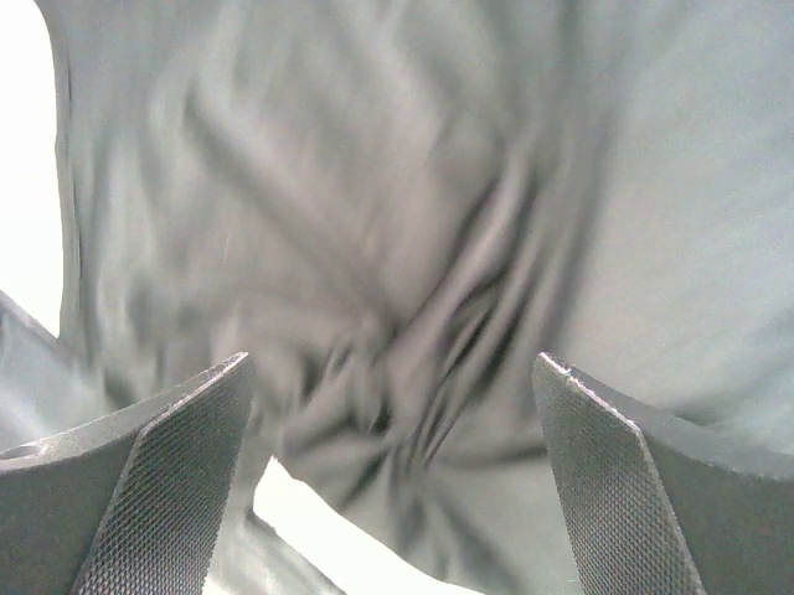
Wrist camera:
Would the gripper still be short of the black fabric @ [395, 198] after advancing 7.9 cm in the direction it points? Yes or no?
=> yes
